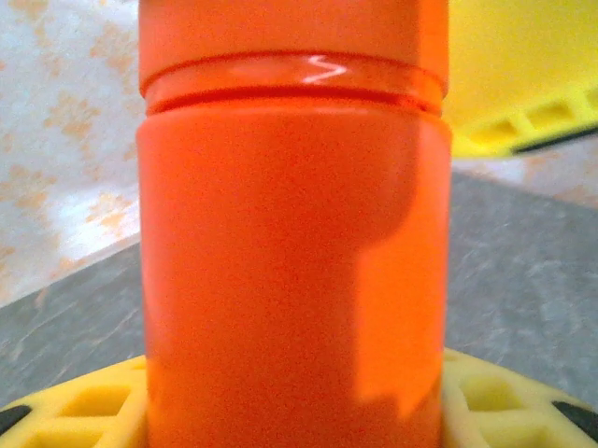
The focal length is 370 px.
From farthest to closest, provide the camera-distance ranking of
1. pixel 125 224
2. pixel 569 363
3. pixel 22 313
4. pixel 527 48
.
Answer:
pixel 125 224
pixel 22 313
pixel 569 363
pixel 527 48

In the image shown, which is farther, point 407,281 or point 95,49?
point 95,49

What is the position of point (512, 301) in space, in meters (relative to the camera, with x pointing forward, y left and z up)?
(0.346, -0.207, -0.072)

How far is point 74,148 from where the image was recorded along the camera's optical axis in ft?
1.408

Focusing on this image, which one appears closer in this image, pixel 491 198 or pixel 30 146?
pixel 30 146

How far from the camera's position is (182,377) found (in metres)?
0.054

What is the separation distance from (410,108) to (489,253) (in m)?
0.414

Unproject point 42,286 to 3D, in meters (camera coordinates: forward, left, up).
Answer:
(0.427, 0.295, -0.072)

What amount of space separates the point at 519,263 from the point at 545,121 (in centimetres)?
36.8

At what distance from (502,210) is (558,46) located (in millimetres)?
462

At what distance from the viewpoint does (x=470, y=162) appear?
0.633 meters

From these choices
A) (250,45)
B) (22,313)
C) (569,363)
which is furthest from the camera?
(22,313)

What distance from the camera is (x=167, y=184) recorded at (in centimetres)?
5.2

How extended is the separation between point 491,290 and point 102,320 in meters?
0.387

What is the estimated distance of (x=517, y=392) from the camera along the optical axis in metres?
0.063

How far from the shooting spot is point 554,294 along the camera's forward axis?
0.349m

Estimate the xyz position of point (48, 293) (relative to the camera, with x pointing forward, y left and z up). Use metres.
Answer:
(0.404, 0.273, -0.076)

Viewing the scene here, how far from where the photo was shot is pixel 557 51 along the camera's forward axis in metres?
0.076

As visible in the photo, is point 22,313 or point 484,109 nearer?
point 484,109

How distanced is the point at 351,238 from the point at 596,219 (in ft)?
1.781

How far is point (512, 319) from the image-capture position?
327mm

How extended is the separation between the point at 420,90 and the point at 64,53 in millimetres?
464

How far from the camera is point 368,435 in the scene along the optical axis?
52 mm
